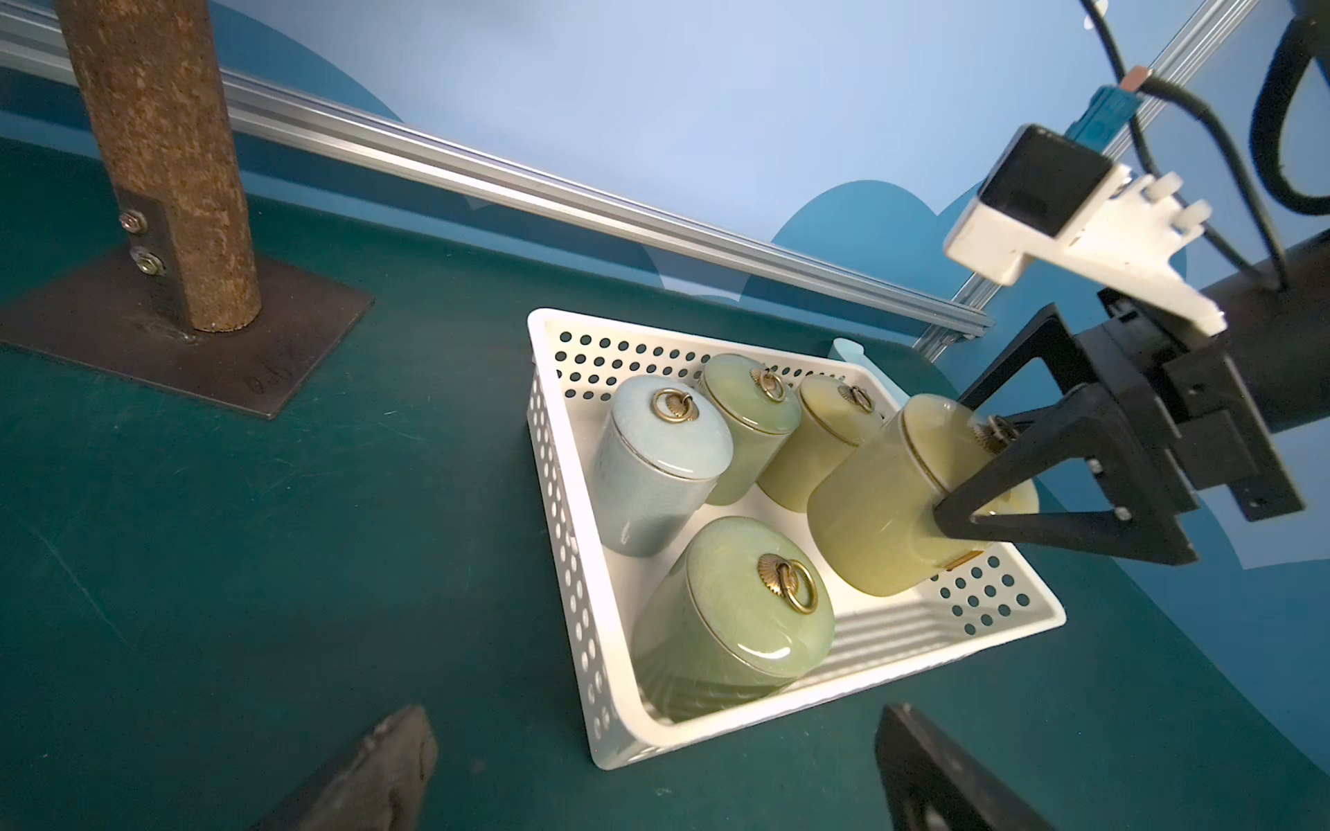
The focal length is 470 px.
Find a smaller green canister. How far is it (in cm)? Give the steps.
Position in the image: (749, 410)
Edge pixels: (747, 358), (755, 481)
Size in the image = √((755 − 747)² + (481 − 358)²) = 123 px
Real size ≈ 8.4 cm
Depth = focal length × real size / size in the image = 470 × 8.4 / 123 = 32.1 cm
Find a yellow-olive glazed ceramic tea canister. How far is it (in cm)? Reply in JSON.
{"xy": [871, 504], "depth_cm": 24.1}
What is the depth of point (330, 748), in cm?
19.0
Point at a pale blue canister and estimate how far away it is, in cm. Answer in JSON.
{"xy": [662, 461], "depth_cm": 24.8}
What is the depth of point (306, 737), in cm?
18.9
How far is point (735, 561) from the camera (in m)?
0.21
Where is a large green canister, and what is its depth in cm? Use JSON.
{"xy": [735, 618], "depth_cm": 19.7}
